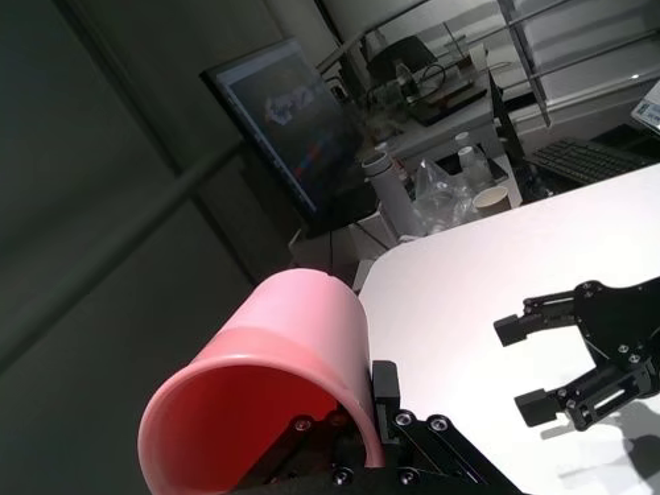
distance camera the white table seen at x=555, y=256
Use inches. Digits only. 23.5
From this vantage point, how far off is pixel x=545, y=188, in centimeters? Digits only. 127.3
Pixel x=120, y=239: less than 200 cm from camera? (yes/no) yes
